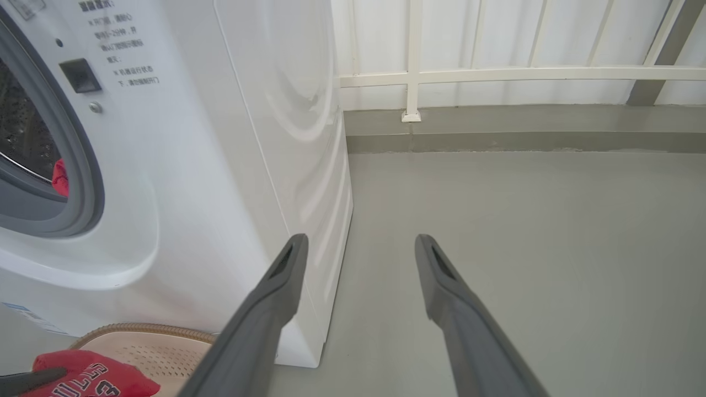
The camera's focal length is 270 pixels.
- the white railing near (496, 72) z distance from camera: 35 in.
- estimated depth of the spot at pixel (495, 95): 40 in.
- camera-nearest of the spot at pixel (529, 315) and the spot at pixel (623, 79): The spot at pixel (529, 315).
